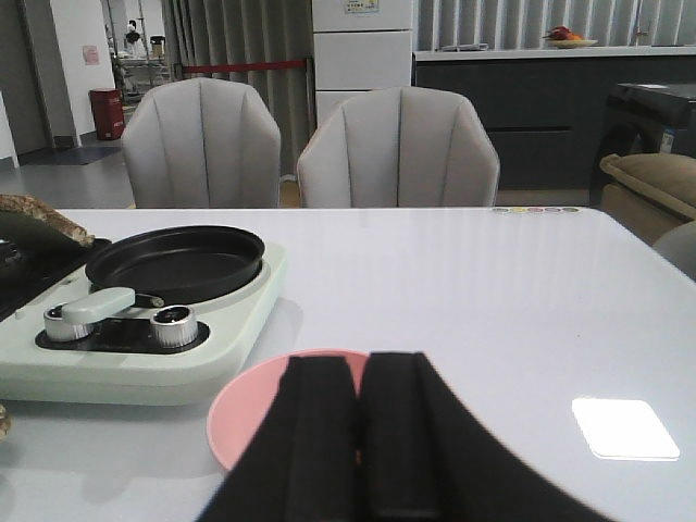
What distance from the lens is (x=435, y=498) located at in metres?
0.077

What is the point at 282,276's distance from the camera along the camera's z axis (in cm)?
55.1

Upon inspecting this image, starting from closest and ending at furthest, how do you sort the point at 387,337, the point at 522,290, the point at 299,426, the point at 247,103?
the point at 299,426 < the point at 387,337 < the point at 522,290 < the point at 247,103

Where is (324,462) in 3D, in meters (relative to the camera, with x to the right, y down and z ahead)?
(-0.003, 0.031, 0.079)

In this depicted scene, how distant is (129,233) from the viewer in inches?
32.45

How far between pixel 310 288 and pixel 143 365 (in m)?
0.267

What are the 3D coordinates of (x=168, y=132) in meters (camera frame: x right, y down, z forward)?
(-0.572, -0.376, 1.736)

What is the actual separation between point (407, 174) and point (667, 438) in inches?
40.13

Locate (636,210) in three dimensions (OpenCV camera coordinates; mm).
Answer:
(772, -101, 1431)

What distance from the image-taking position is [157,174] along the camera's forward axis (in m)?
1.714

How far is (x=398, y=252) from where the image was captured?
2.365 ft

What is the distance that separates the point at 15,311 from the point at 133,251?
126 millimetres

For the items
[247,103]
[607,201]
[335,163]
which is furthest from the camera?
[247,103]

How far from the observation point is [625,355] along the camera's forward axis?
18.95 inches

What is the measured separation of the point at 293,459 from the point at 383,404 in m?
0.024

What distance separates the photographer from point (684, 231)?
0.677 metres

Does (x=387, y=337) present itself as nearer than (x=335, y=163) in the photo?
Yes

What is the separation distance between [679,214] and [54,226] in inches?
50.46

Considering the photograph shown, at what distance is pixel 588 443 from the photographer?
1.240 feet

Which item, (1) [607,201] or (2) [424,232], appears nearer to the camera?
(2) [424,232]

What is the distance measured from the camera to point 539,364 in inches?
18.45

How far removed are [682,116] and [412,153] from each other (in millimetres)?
892
